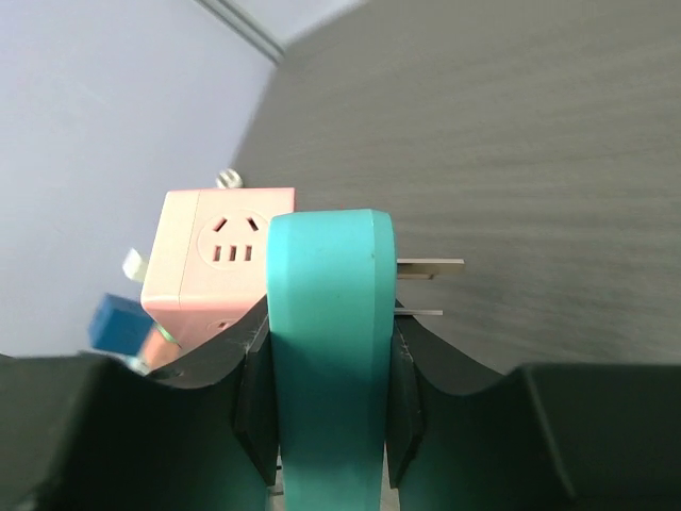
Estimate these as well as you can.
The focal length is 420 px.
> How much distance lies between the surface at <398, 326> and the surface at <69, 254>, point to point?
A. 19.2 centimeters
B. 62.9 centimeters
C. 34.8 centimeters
B
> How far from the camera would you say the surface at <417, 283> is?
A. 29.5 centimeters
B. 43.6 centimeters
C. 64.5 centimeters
A
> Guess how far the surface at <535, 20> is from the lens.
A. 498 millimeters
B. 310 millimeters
B
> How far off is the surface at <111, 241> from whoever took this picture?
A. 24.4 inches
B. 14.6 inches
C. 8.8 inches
A
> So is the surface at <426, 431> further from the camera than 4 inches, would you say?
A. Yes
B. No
B
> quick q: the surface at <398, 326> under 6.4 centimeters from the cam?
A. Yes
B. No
B
